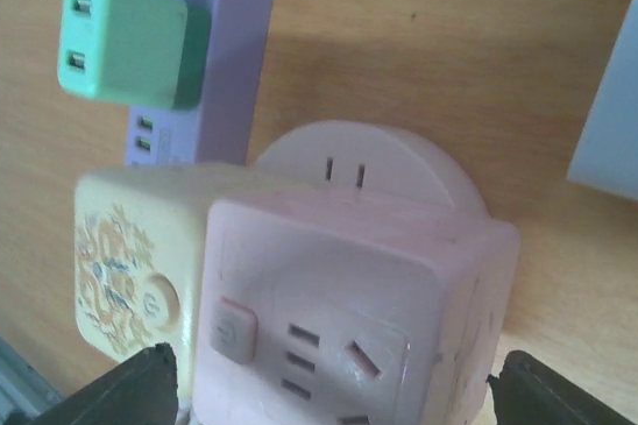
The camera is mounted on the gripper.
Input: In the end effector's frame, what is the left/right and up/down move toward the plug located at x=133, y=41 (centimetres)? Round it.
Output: left by 7 centimetres and up by 6 centimetres
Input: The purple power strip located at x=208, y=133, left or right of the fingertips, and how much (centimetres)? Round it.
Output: left by 5 centimetres
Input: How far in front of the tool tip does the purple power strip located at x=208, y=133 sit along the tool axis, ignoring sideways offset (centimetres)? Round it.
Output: roughly 12 centimetres
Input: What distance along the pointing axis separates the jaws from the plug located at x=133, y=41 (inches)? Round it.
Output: roughly 4 inches
